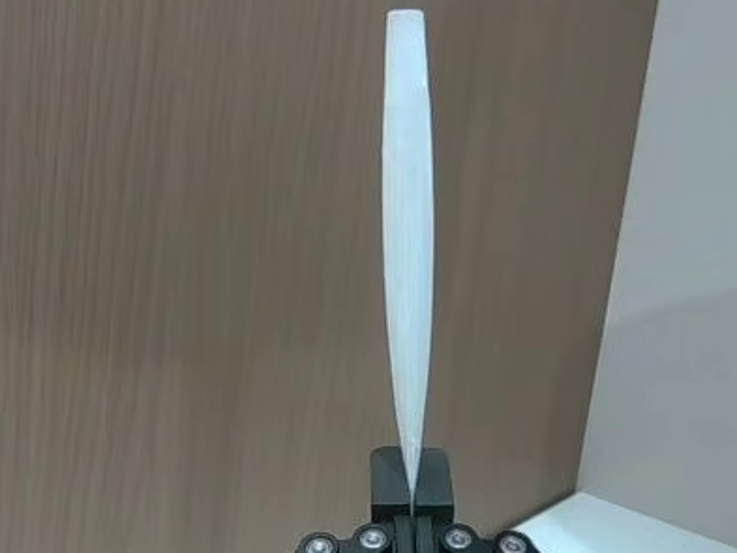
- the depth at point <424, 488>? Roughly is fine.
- 7 in
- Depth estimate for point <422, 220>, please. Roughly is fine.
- 7 in
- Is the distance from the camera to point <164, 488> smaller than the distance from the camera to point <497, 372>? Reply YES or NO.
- YES
